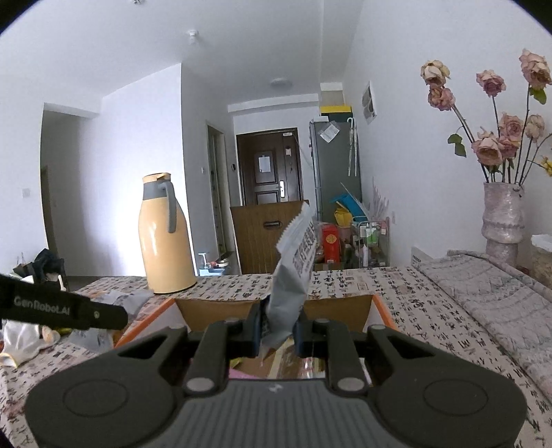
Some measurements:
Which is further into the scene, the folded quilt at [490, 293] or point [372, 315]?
folded quilt at [490, 293]

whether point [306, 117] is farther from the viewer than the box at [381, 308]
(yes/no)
yes

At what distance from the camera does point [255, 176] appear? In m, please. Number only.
4.808

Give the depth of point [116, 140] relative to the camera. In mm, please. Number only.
2649

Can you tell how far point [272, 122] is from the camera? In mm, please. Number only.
4483

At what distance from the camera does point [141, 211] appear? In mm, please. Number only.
606

